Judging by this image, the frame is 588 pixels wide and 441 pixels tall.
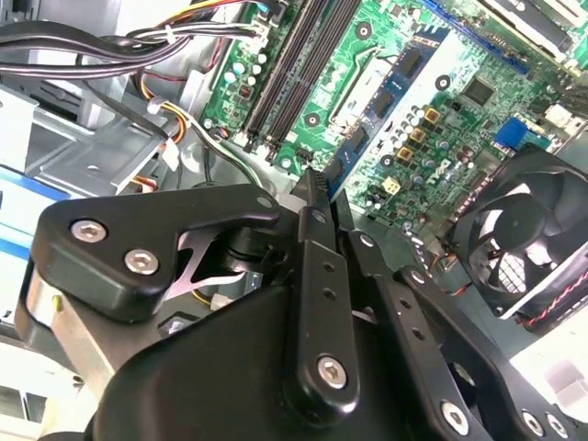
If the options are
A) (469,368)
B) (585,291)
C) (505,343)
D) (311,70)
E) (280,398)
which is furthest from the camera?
(311,70)

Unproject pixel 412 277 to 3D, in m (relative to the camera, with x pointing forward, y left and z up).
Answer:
(0.117, -0.039, -0.019)

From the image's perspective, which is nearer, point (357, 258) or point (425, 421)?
point (425, 421)

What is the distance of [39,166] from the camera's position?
169 mm

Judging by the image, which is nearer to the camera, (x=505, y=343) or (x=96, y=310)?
(x=96, y=310)

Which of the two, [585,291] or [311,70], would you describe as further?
[311,70]

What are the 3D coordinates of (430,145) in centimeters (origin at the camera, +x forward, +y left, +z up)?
(30.9, -11.7, 6.1)

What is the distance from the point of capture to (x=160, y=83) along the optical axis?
0.967 feet

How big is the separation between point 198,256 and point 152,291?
3.1 centimetres

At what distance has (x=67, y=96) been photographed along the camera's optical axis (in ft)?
0.949

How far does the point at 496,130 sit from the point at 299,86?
6.64 inches

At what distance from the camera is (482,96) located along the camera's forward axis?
0.287 metres

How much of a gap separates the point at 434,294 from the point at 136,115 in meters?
0.206

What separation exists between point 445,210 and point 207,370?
321 mm

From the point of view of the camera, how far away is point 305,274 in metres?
0.086

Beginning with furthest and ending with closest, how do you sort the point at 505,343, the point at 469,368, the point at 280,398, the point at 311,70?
the point at 311,70
the point at 505,343
the point at 469,368
the point at 280,398

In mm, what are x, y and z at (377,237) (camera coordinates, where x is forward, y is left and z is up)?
(336, -78, -18)

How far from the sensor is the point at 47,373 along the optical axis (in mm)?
465

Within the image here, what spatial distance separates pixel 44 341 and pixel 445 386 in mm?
86

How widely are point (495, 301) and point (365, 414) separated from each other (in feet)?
0.640

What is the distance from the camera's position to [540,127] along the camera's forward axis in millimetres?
282

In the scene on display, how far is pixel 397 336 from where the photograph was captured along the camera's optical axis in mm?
82

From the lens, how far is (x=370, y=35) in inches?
10.39
